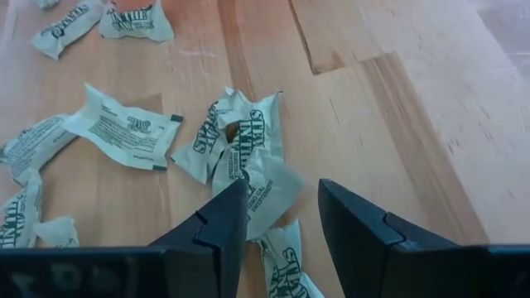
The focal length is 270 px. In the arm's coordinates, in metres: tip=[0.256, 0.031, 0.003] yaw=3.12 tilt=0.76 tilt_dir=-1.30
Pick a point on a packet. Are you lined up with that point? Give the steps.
Packet: pixel (131, 132)
Going straight down, the gripper lands at: (294, 199)
Error right in the image ≈ -0.088 m
Error up in the image ≈ 0.038 m
Image right, in the arm's axes = (cos(yaw), sin(yaw)) = (cos(3.12), sin(3.12)) = (-1.000, 0.022)
Image up, in the arm's axes = (-sin(yaw), cos(yaw)) = (-0.022, -1.000)
Move = error right × image right + error up × image up = -0.088 × (-1.000, 0.022) + 0.038 × (-0.022, -1.000) = (0.087, -0.040) m
Goal = tip + move = (0.256, 0.031) + (0.087, -0.040) = (0.343, -0.009) m
Distance to move = √(0.087² + (-0.040)²) = 0.096 m
Lined up (within 0.02 m)? 0.096 ≥ 0.02, so no
